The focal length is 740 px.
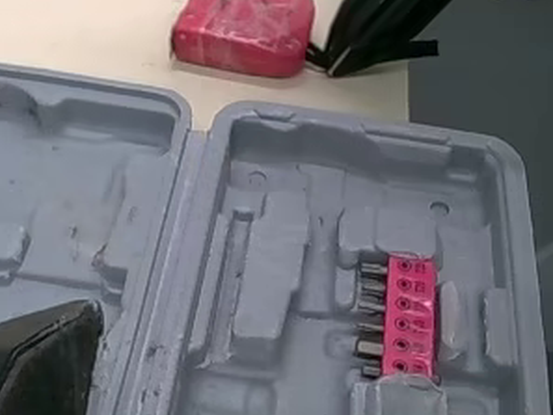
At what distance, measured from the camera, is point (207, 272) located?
0.241 metres

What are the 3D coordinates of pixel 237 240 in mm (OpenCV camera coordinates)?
(-13, 12, 255)

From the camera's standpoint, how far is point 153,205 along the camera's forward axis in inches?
10.11

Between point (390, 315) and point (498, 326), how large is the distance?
0.117 feet

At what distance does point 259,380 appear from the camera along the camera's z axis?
228 mm

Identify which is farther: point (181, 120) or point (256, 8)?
point (256, 8)

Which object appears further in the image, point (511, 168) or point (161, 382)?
point (511, 168)

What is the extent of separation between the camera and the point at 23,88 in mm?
285

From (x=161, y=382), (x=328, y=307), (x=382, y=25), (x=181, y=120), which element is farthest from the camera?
(x=382, y=25)

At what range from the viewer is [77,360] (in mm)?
89

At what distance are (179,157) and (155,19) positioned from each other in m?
0.110

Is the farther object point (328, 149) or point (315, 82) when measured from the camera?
point (315, 82)

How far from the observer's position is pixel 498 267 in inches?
10.00

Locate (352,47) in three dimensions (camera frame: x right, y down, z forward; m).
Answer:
(0.033, -0.068, 0.321)

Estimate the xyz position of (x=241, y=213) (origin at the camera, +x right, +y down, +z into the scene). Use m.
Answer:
(-0.012, 0.002, 0.262)

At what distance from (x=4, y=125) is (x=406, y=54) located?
173 mm

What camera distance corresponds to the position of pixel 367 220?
0.845 ft

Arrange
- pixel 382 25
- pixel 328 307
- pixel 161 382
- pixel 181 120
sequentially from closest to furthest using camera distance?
pixel 161 382, pixel 328 307, pixel 181 120, pixel 382 25

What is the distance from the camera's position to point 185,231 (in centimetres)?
24.7

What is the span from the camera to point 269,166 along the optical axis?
0.282 meters

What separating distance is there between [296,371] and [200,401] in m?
0.032

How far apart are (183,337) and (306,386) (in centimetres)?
4.2

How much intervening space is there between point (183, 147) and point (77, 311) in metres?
0.181
